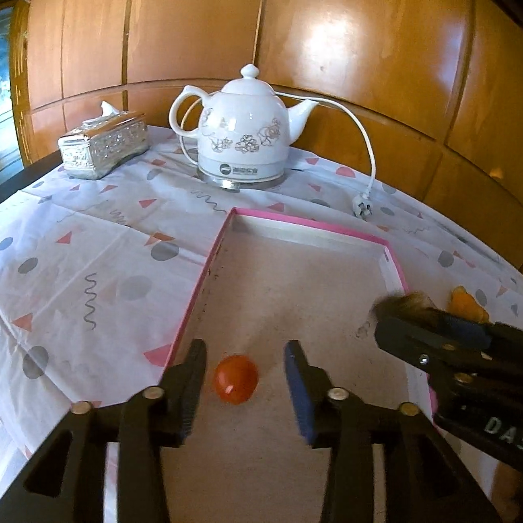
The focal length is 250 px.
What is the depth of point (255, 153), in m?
0.317
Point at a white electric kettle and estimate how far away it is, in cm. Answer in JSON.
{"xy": [243, 132], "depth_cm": 29.7}
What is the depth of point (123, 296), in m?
0.203
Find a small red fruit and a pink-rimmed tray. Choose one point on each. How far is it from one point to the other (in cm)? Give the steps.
Small red fruit: pixel (236, 377), depth ≈ 12.5 cm
Pink-rimmed tray: pixel (311, 225), depth ≈ 26.1 cm
Gap in the image plane ≈ 13.7 cm
Depth gap = 26.1 − 12.5 = 13.6 cm
Total distance = √(gap in the image plane² + depth gap²) = √(13.7² + 13.6²) = 19.3 cm
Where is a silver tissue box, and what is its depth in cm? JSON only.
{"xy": [103, 142], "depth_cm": 34.4}
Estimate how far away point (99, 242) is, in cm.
25.1
